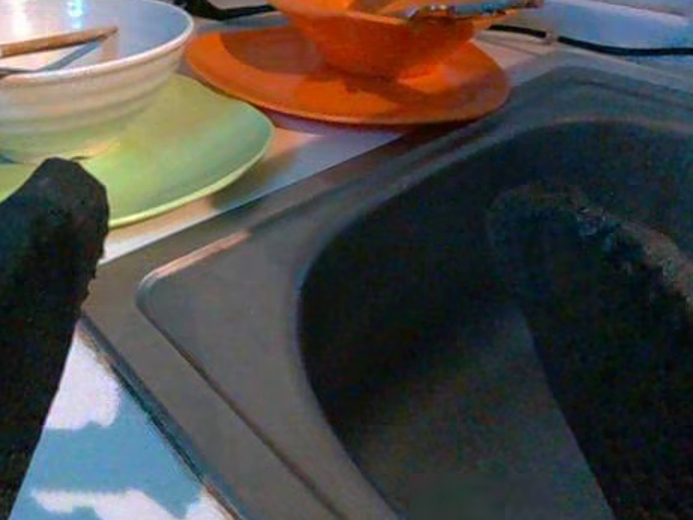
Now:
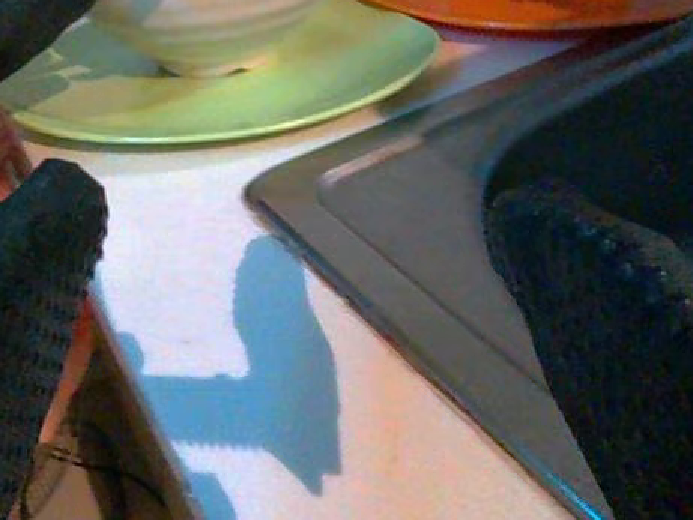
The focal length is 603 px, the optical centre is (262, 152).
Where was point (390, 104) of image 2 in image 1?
[223, 196]
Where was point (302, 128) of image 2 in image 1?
[136, 222]
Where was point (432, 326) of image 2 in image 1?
[229, 441]
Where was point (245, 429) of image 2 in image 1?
out of view
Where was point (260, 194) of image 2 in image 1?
hidden
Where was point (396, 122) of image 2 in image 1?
[226, 215]
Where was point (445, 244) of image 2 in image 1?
[255, 348]
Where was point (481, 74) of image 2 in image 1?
[313, 165]
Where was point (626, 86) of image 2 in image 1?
[440, 178]
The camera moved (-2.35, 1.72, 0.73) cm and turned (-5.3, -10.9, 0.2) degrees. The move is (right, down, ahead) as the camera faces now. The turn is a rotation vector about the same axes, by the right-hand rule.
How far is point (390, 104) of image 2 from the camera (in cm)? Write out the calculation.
Match in image 1: (223, 196)
Lens distortion: small
With the camera's turn undone = (223, 196) rotated by (5.3, 10.9, -0.2) degrees = (338, 140)
Shift in x = 338 - 390 = -52 px
Pixels from centre = 338 - 262 = 76 px
Depth = (focal length * move right - pixels from centre * move ahead) / shift = (603 * (-2.35) - 76 * 0.73) / (-52) = (-1417.05 - 55.48) / (-52) = -1472.53 / (-52) = 28.3 cm
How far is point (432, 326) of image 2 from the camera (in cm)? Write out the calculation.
Match in image 1: (229, 441)
Lens distortion: small
With the camera's turn undone = (229, 441) rotated by (5.3, 10.9, -0.2) degrees = (344, 377)
Shift in x = 344 - 432 = -88 px
Pixels from centre = 344 - 262 = 82 px
Depth = (focal length * move right - pixels from centre * move ahead) / shift = (603 * (-2.35) - 82 * 0.73) / (-88) = (-1417.05 - 59.86) / (-88) = -1476.91 / (-88) = 16.8 cm
